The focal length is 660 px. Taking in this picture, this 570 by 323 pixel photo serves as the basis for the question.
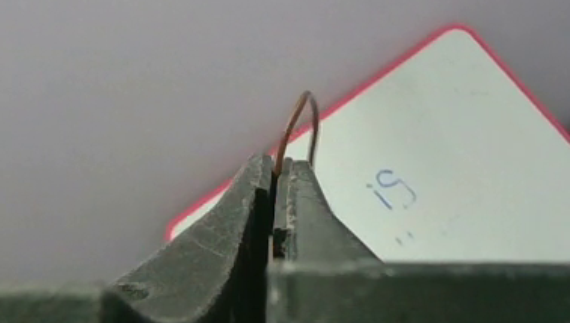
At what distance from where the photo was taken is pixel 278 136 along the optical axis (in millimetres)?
745

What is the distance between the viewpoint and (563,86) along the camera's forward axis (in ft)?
2.849

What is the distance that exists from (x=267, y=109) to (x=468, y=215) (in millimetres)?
243

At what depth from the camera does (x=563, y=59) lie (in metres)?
0.848

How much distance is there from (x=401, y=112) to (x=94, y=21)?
0.339m

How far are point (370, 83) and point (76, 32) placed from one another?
0.322 metres

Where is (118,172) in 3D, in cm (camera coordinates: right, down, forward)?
(-17.5, 1.0, 69.8)

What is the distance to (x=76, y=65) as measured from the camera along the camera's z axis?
63.0cm

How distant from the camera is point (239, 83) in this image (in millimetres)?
698

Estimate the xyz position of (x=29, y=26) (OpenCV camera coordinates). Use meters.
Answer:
(-0.236, -0.125, 0.600)

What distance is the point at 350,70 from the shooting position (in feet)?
2.425

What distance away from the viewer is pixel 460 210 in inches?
27.24

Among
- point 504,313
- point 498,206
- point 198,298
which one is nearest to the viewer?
point 504,313

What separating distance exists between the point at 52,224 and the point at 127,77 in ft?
0.580

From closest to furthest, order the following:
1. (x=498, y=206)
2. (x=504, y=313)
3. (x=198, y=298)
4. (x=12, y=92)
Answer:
(x=504, y=313)
(x=198, y=298)
(x=12, y=92)
(x=498, y=206)

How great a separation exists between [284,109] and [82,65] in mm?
222

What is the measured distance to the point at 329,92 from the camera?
743 millimetres

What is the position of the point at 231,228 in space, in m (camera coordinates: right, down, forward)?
(-0.008, 0.010, 0.098)

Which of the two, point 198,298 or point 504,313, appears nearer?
point 504,313

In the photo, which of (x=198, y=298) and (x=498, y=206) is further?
(x=498, y=206)

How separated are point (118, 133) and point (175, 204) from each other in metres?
0.110

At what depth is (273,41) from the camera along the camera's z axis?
0.689 metres

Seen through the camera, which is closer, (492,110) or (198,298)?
(198,298)
